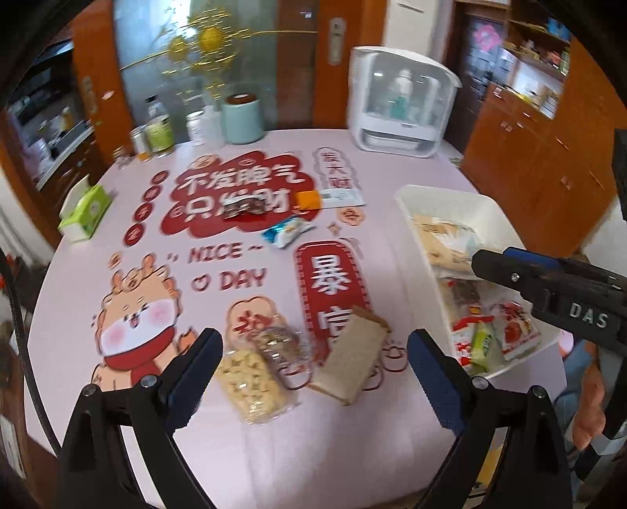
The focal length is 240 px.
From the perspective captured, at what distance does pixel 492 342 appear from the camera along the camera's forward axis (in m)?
0.272

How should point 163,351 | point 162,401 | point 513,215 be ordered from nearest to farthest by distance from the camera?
point 162,401 → point 163,351 → point 513,215

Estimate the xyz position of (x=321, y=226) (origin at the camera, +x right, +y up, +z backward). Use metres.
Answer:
(0.017, 0.066, -0.414)

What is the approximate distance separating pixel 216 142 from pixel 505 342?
0.784m

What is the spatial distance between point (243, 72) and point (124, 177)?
462 mm

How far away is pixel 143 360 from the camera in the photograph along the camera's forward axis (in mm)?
258

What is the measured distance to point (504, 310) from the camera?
290 millimetres

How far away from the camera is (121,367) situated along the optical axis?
0.244 metres

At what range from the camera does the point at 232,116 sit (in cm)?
51.7

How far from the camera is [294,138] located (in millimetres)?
615

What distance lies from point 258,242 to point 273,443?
0.297 meters

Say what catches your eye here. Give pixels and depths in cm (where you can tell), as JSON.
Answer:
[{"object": "blue-white packet", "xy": [287, 233], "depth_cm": 37.3}, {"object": "white bin", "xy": [450, 200], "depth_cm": 38.5}, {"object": "green tissue box", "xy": [84, 212]}, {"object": "orange-white bar", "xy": [329, 198], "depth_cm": 43.1}, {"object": "dark packet", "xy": [242, 206], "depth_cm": 41.9}, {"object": "mint canister", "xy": [242, 118], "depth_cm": 52.5}]

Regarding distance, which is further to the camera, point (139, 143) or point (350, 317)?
point (139, 143)

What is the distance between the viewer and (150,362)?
0.258 metres

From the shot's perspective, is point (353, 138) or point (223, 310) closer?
point (223, 310)

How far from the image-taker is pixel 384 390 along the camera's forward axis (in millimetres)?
262

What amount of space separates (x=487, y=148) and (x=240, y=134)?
2.020 metres

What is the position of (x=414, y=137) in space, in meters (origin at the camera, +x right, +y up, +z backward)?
(0.269, 0.336, -0.531)
